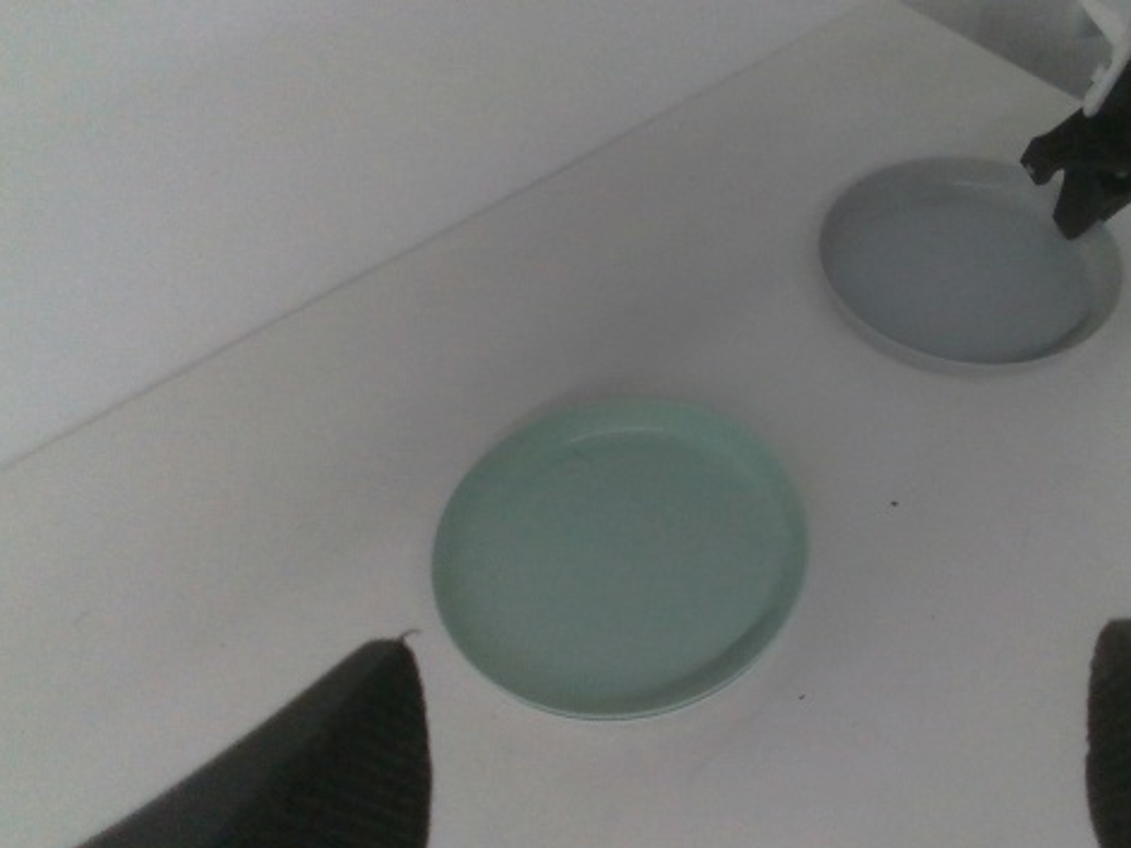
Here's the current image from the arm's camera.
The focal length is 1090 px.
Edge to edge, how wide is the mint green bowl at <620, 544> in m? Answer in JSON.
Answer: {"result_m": 0.19}
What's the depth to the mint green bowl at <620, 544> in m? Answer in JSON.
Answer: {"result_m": 0.58}
